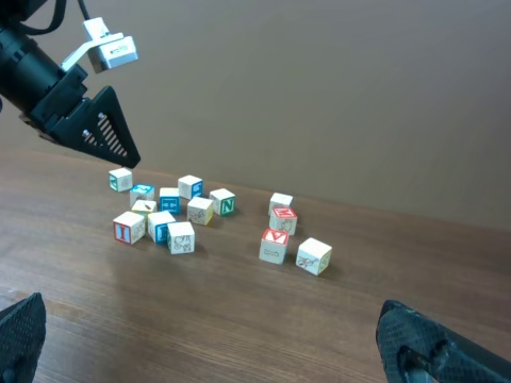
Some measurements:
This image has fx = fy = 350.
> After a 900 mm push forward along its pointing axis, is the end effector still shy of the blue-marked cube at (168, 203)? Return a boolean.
False
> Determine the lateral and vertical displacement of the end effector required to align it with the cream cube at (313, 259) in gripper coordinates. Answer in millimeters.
The alignment correction needed for the cream cube at (313, 259) in gripper coordinates is 121 mm right and 176 mm down.
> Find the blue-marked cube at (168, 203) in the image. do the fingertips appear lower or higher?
The fingertips are lower in the image.
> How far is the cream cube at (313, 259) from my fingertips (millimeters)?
346 mm from the fingertips.
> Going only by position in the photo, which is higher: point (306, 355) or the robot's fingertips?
The robot's fingertips are higher in the photo.
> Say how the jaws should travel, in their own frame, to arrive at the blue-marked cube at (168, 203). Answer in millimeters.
You'd move 69 mm left, 168 mm down and 403 mm forward.
